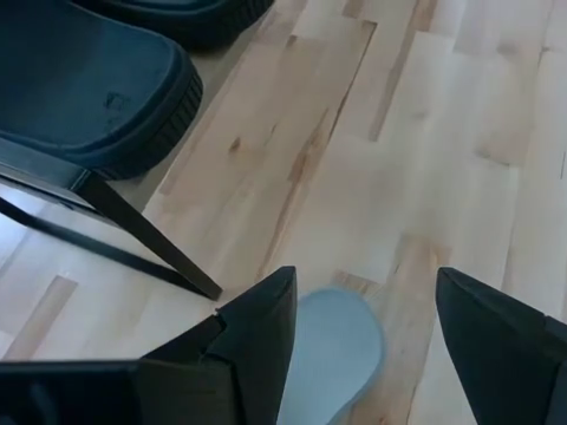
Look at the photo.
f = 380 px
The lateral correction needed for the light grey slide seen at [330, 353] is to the left.
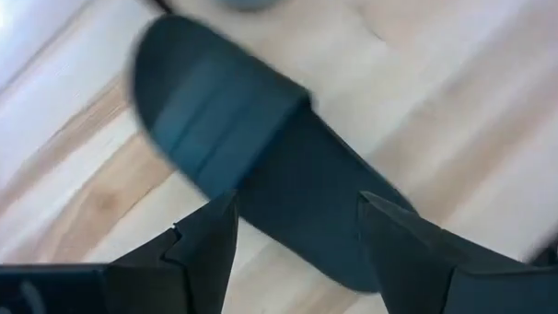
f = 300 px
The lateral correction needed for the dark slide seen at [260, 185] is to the left.
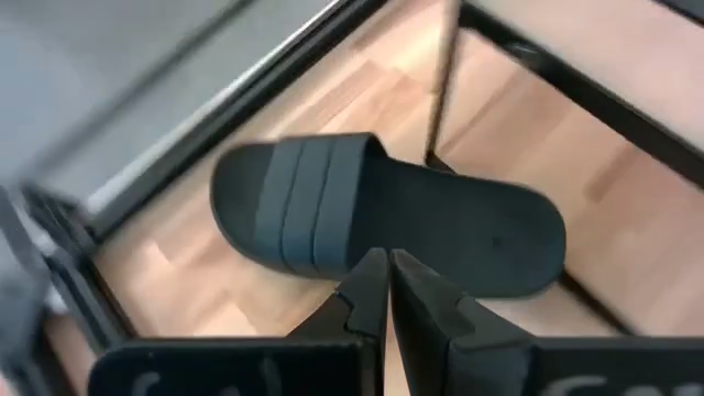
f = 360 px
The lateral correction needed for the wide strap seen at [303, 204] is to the left.
